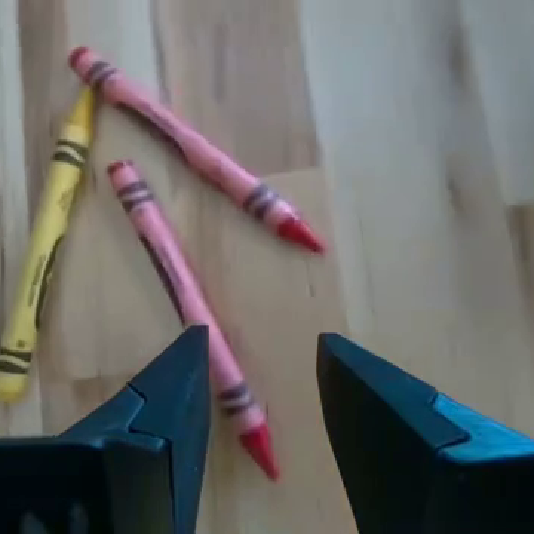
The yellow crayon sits 7.1 cm from the gripper's fingertips.
